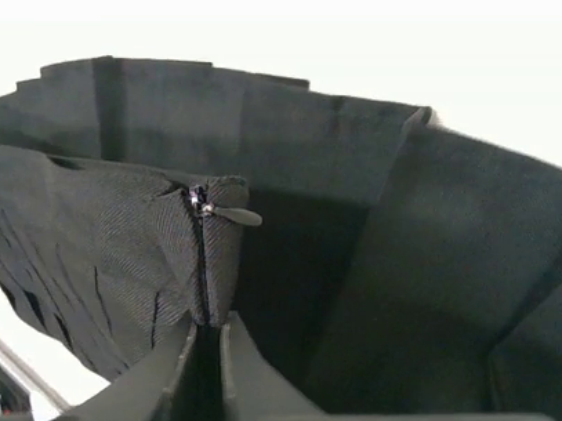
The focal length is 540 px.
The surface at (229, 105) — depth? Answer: 10.1 inches.
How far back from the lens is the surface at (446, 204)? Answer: 7.4 inches.
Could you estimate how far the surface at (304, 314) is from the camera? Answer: 9.4 inches.
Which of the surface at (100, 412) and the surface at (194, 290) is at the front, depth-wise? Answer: The surface at (100, 412).
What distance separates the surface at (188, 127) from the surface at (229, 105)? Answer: 1.3 inches.
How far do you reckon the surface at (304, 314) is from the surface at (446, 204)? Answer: 3.3 inches.
